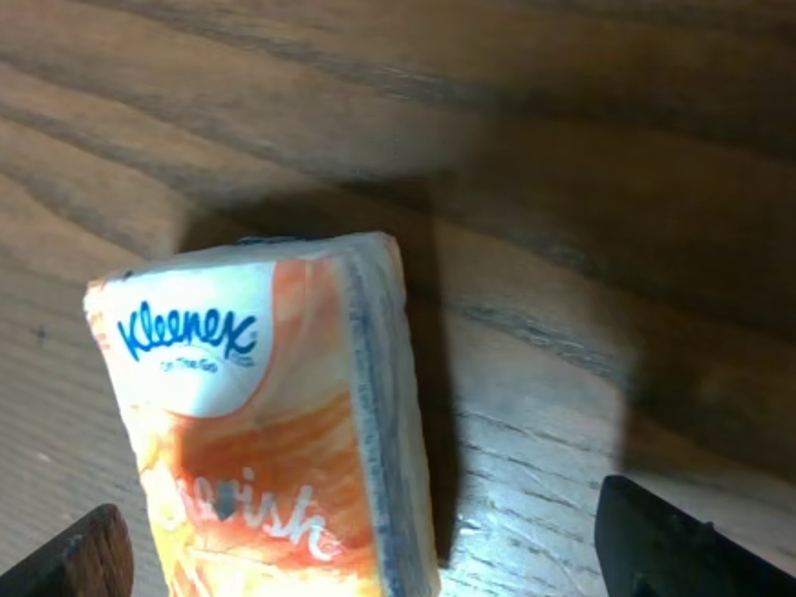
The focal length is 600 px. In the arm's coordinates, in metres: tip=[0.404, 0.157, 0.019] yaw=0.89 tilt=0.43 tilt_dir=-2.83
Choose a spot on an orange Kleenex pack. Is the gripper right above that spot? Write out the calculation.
Orange Kleenex pack: at (253, 336)
Where the gripper would land: (344, 540)
Error right in the picture ≈ -0.014 m
Error up in the picture ≈ 0.033 m
Picture right, in the arm's axes = (cos(yaw), sin(yaw)) = (cos(0.89), sin(0.89)) = (0.629, 0.777)
Picture up, in the arm's axes = (-sin(yaw), cos(yaw)) = (-0.777, 0.629)
Move = error right * picture right + error up * picture up = -0.014 * (0.629, 0.777) + 0.033 * (-0.777, 0.629) = (-0.034, 0.010) m
Target = tip + move = (0.404, 0.157) + (-0.034, 0.010) = (0.370, 0.167) m
Length of the move = sqrt((-0.034)^2 + 0.010^2) = 0.035 m
Lined up (within 0.02 m)? 0.035 >= 0.02, so no
